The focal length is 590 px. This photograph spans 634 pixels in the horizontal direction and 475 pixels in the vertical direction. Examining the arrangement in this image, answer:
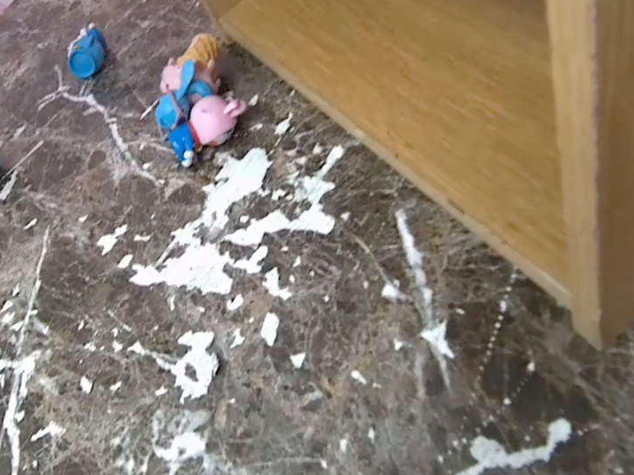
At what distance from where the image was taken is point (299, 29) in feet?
1.22

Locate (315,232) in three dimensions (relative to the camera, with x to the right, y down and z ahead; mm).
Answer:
(-2, -3, 307)

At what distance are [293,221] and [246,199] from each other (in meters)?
0.04

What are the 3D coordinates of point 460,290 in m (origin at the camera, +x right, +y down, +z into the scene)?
(0.060, 0.020, 0.263)

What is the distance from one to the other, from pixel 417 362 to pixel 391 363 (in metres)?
0.01

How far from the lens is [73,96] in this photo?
1.548 feet

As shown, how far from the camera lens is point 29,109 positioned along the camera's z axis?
1.599 feet

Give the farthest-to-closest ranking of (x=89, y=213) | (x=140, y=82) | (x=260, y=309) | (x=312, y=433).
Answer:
(x=140, y=82) > (x=89, y=213) > (x=260, y=309) > (x=312, y=433)

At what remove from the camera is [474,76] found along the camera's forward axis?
29.9cm

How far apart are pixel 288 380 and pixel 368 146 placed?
118mm

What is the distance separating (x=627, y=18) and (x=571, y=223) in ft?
0.22

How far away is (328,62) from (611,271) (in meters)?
0.20

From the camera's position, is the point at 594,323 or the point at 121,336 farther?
the point at 121,336

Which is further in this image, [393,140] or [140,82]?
[140,82]

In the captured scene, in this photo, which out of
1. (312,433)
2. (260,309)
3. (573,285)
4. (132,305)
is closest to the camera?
(573,285)

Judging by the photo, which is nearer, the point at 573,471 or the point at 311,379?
the point at 573,471

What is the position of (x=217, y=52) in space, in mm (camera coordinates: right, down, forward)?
(-70, -121, 398)

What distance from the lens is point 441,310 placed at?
261mm

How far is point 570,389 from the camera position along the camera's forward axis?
22.9 centimetres

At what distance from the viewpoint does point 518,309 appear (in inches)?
9.89

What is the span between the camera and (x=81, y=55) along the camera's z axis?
458 mm

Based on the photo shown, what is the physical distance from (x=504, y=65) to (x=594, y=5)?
7.28 inches

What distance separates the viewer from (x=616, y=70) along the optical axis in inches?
5.33
